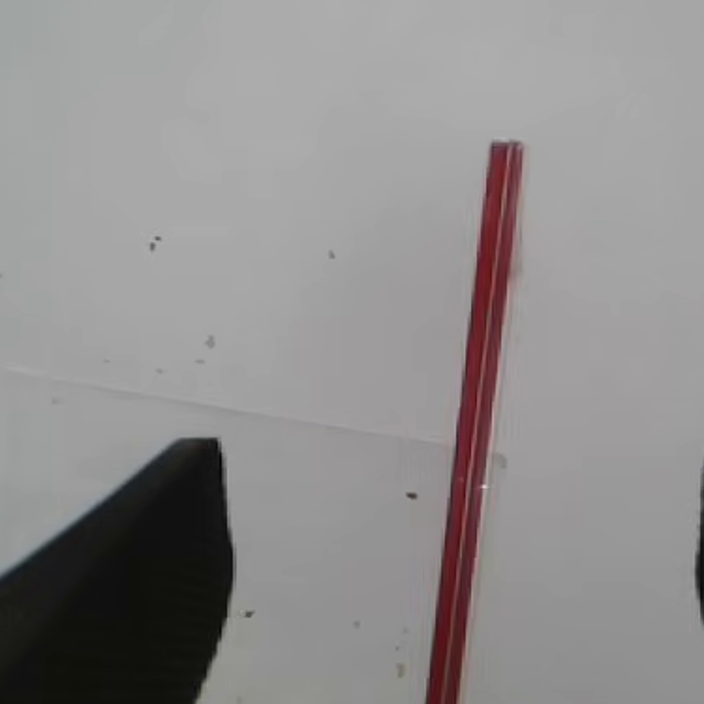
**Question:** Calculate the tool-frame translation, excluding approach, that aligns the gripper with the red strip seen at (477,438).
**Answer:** It's 0.5 centimeters right and 8.5 centimeters down in the gripper's frame.

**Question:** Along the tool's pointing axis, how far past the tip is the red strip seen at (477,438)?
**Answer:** About 15.0 centimeters, forward only.

